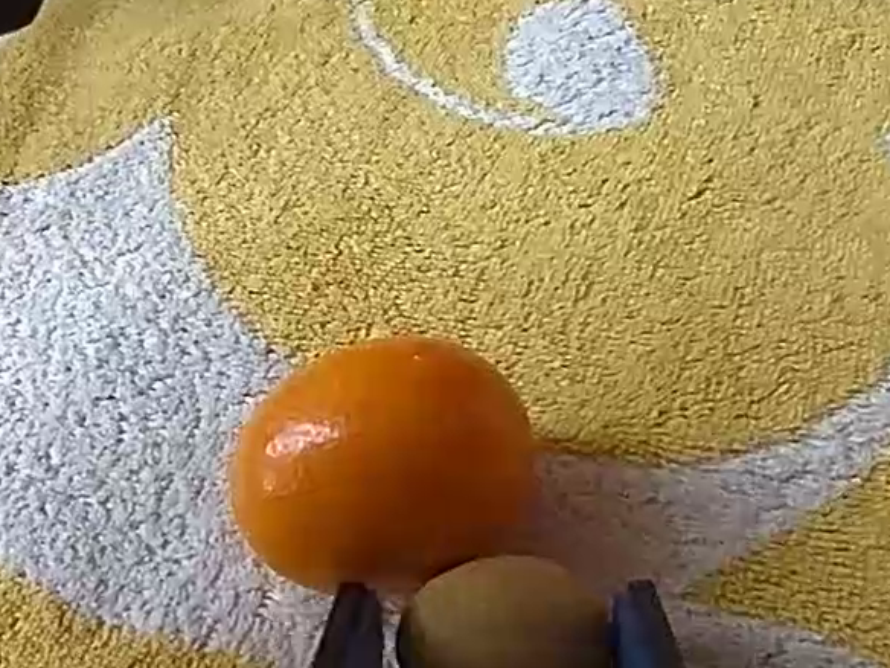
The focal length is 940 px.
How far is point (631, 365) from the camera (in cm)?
16.5
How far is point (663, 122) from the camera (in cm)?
20.5
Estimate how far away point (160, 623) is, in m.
0.147
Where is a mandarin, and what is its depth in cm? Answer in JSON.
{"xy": [384, 468], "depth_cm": 12.3}
